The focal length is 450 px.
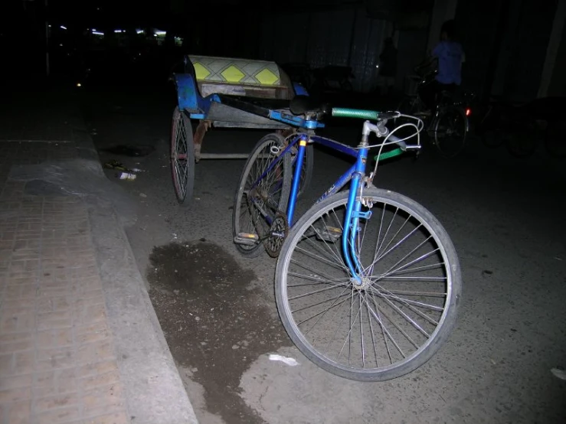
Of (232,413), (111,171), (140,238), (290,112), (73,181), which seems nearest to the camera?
(232,413)

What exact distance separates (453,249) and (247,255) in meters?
1.99

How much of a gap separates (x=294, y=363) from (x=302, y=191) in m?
2.61

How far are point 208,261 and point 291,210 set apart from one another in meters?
1.05

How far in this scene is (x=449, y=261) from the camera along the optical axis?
7.36 feet

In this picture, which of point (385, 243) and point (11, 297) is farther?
point (385, 243)

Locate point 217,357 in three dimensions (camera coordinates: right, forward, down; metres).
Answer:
(-0.39, 2.71, 0.87)

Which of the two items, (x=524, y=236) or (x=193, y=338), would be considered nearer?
(x=193, y=338)

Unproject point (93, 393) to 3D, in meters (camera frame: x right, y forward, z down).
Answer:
(-0.91, 2.18, 0.87)

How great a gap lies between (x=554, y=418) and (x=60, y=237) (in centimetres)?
358

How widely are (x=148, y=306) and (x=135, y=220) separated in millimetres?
1782

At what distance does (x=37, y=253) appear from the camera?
11.1 ft

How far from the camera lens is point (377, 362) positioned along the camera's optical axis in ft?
8.84

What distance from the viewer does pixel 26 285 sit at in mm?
2977

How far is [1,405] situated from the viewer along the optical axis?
2066 millimetres

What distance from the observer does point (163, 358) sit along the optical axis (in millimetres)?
2490

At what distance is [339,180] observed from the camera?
2.71 m

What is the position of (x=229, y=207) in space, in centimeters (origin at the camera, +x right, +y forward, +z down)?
(-60, 508, -5)

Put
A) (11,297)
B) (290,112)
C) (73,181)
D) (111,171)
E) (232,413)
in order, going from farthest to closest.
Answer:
(111,171) > (73,181) > (290,112) > (11,297) > (232,413)

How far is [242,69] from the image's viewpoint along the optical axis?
5.53m

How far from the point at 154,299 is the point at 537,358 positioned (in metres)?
2.58

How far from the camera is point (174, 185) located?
17.6ft

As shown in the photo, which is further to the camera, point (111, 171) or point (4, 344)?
point (111, 171)
